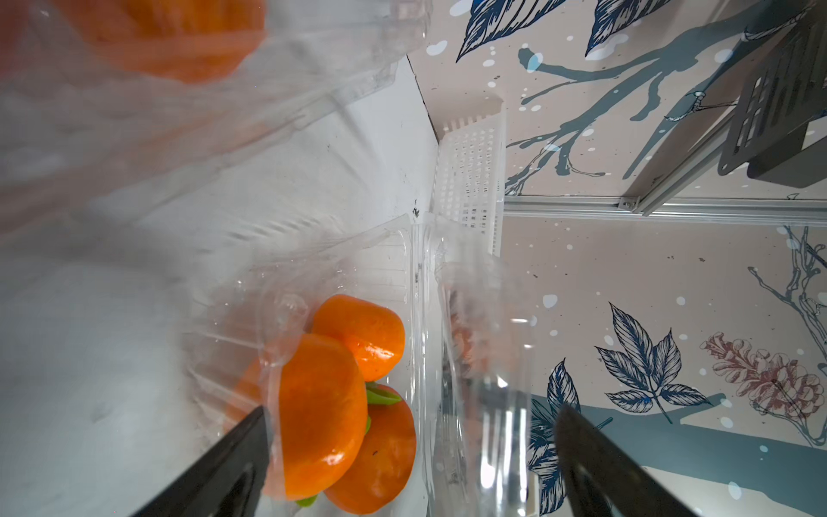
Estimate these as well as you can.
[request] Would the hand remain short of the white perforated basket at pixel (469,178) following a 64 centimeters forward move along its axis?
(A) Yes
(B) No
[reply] B
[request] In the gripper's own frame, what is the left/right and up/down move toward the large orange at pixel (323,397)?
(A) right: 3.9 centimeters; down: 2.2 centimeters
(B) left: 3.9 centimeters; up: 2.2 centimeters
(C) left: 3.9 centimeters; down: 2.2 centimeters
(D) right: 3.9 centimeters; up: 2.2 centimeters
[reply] C
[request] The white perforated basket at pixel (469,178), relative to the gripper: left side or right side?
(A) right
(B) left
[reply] A
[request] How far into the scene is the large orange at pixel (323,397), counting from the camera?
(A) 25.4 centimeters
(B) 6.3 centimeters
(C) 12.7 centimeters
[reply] C
